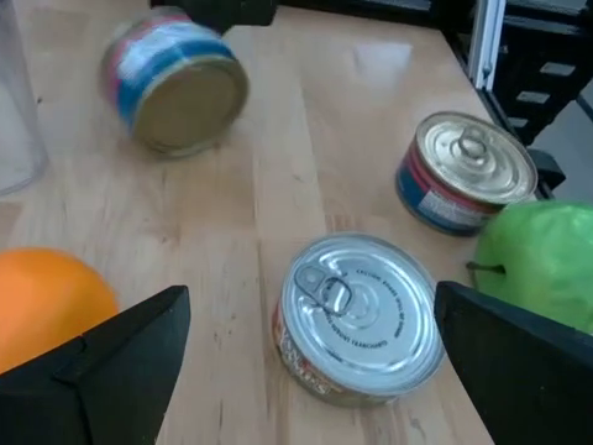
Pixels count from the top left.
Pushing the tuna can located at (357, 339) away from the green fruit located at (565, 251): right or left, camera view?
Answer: left
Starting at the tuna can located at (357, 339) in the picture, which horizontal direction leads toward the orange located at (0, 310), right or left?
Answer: left
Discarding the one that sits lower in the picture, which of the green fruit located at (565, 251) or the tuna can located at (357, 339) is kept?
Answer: the green fruit
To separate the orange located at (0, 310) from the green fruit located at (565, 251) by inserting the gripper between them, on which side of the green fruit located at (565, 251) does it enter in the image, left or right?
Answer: left
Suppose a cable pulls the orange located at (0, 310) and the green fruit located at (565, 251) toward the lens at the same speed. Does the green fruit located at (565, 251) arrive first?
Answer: no
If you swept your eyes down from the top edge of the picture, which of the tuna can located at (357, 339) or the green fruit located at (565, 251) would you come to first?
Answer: the green fruit
